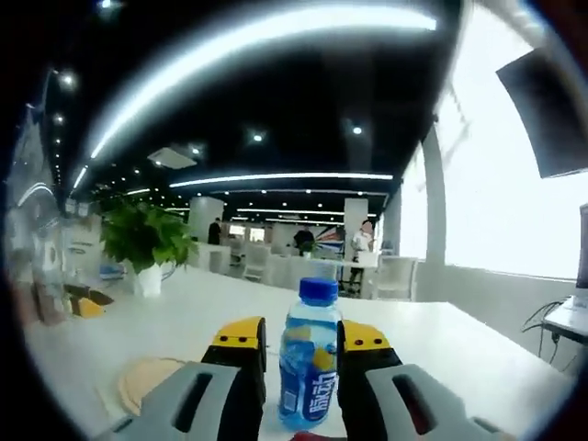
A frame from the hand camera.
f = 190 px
Depth check: which is nearer the camera, the Mizone bottle near <308, 367> or the potted plant near <142, 243>?
Answer: the Mizone bottle
Estimate the distance between the camera and pixel <143, 153>. No need to be exact.
Answer: approximately 3.0 m
I'd like the distance from the camera to pixel <322, 235>. No need to be exact.
Answer: approximately 4.8 m
depth from camera for pixel <193, 273>
No need to be exact.
Answer: approximately 1.0 m
distance camera pixel <451, 232>
No need to be exact.
Answer: approximately 1.5 m
Find the distance between pixel <401, 235> and the camera. No need to be exact.
Answer: approximately 3.7 m
